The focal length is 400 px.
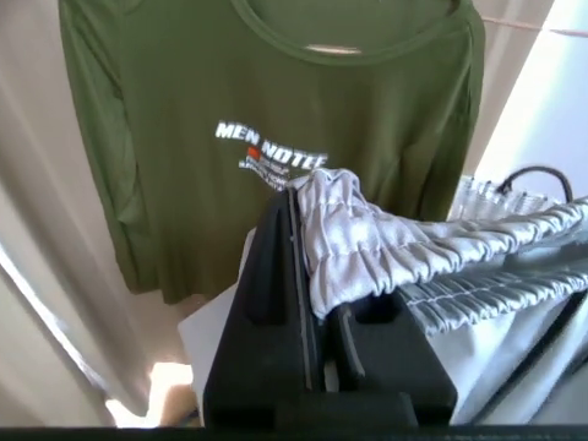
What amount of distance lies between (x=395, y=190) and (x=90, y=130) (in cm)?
37.4

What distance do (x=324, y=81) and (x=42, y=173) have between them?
398 millimetres

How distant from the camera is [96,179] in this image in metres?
0.510

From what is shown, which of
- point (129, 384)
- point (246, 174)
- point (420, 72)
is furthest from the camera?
point (129, 384)

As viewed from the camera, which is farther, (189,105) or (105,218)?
(105,218)

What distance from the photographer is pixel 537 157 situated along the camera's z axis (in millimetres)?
1118

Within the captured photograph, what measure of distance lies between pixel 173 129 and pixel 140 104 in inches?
1.76

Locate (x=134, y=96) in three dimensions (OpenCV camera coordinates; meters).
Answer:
(-0.181, -0.140, 0.430)

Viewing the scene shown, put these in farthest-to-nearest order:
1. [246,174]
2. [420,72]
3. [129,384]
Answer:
[129,384] → [246,174] → [420,72]

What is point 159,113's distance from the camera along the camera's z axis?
1.455 feet

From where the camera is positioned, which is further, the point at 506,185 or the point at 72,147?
the point at 506,185

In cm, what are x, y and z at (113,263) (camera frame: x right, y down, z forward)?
(-31.7, 7.4, 66.9)

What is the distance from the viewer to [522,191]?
3.256 ft

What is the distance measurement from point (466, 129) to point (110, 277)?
23.63 inches

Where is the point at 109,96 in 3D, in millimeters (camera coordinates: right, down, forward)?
(-212, -143, 436)

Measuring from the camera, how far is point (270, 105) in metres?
0.428

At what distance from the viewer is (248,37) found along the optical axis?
377mm

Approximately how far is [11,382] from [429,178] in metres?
0.819

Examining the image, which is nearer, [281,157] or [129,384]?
[281,157]

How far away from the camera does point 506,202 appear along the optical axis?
973mm

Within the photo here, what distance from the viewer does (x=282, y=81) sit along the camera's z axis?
40.6 centimetres

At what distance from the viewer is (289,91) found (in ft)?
1.355

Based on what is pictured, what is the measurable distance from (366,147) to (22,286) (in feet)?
1.687
